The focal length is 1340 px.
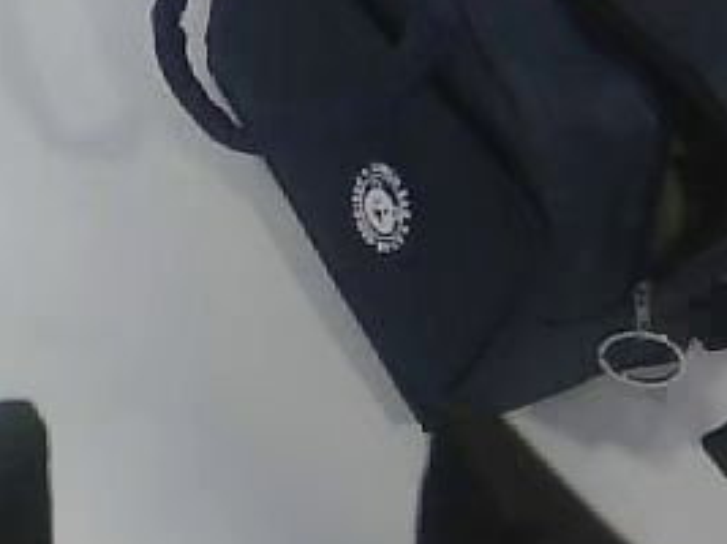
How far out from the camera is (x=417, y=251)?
1.530 ft

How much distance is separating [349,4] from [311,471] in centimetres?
18.0

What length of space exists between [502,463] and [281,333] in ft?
1.435

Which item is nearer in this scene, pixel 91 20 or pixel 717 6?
pixel 717 6

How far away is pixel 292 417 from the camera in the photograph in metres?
0.524

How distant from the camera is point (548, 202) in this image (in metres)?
0.409

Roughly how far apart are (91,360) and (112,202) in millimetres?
74

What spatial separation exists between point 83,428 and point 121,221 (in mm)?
93

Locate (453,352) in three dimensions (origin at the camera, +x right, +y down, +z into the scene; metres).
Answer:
(0.031, 0.027, 0.477)

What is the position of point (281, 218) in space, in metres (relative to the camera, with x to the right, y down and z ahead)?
(-0.034, -0.022, 0.567)

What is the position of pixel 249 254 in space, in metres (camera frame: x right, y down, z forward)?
(-0.047, -0.007, 0.558)

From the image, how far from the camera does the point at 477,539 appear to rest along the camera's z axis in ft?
0.328

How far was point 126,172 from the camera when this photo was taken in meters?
0.573

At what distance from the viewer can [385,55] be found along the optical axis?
0.430 meters

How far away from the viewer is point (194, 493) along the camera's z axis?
1.661ft

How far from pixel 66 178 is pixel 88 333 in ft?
0.249

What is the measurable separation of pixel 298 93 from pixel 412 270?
8.1cm

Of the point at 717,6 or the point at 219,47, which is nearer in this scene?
the point at 717,6

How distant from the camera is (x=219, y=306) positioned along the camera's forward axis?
54.5 centimetres

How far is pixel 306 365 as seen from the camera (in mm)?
535
